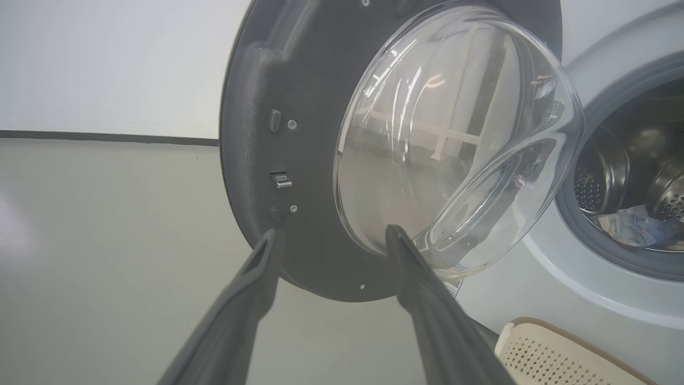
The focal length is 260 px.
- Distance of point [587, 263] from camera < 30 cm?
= no
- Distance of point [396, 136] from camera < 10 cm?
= no
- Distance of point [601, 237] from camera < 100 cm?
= yes
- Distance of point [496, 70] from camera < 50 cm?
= yes
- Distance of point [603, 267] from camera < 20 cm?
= no
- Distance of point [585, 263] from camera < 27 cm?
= no
